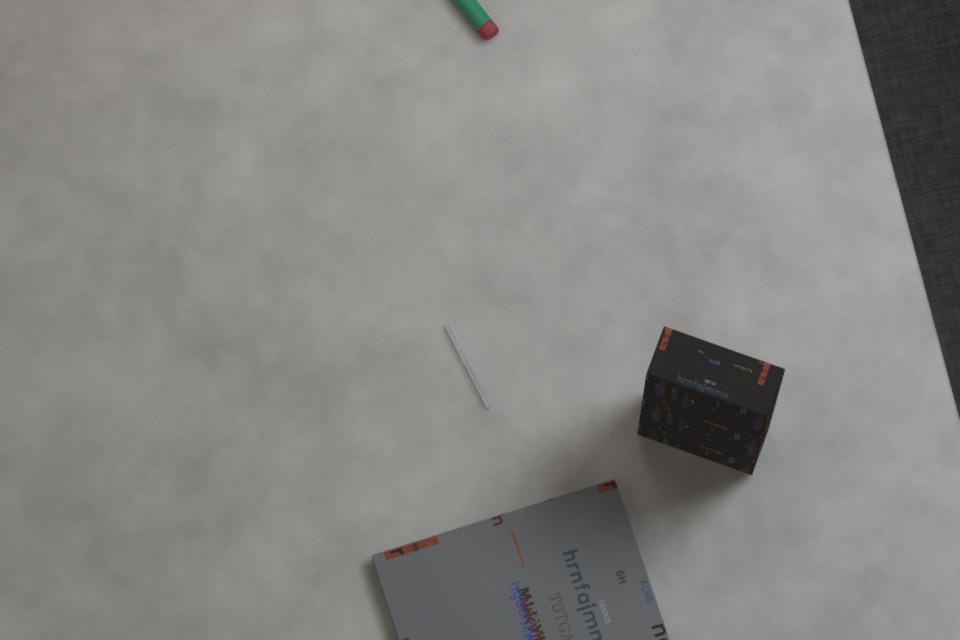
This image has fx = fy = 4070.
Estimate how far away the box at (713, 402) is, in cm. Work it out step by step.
Physical size ≈ 9.8 cm
Edge pixels: (645, 378), (770, 422)
Size in pixels = √((770 − 645)² + (422 − 378)²) = 133 px
Distance = focal length × physical size / size in pixels = 4070 × 9.8 / 133 = 299.9 cm
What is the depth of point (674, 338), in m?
3.019
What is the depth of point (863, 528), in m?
3.169
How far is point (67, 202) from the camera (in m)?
3.242
